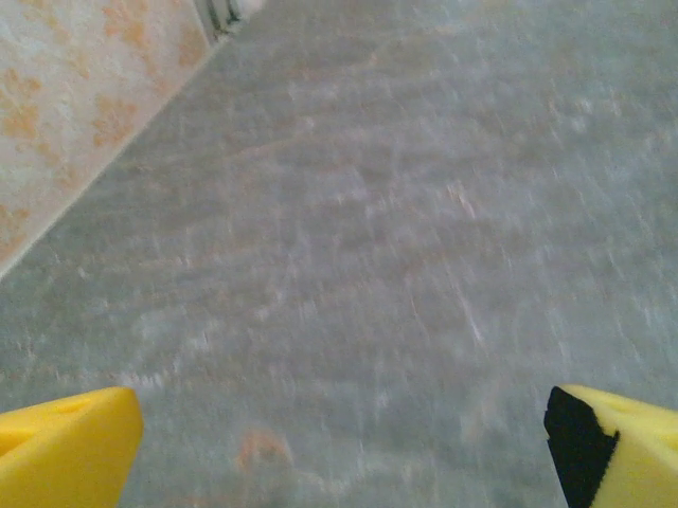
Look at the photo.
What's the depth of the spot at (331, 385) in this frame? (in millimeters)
152
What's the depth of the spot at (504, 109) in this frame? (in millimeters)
242
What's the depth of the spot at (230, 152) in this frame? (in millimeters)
259
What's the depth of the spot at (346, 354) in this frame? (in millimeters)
159
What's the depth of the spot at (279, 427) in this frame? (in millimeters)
145
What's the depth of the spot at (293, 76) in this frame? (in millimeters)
311
